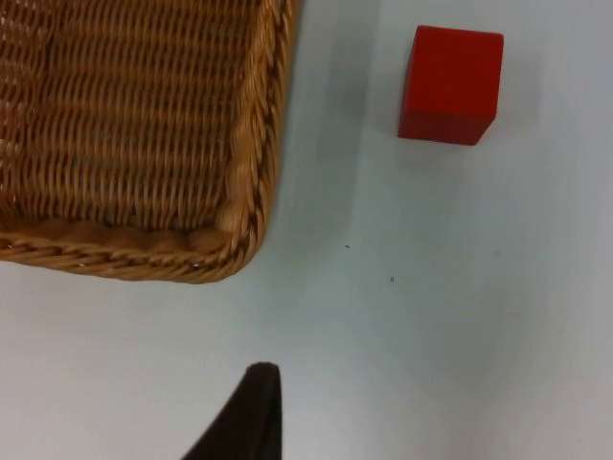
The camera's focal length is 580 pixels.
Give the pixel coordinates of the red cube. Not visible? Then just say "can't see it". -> (x=450, y=85)
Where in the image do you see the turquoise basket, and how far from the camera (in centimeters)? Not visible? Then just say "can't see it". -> can't see it
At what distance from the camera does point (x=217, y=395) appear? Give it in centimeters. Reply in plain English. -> It's roughly 35.1 centimeters from the lens.
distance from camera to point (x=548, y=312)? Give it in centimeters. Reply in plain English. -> Around 35.0 centimeters.
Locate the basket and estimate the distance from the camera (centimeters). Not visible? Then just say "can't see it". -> (x=251, y=172), 31.3 centimeters
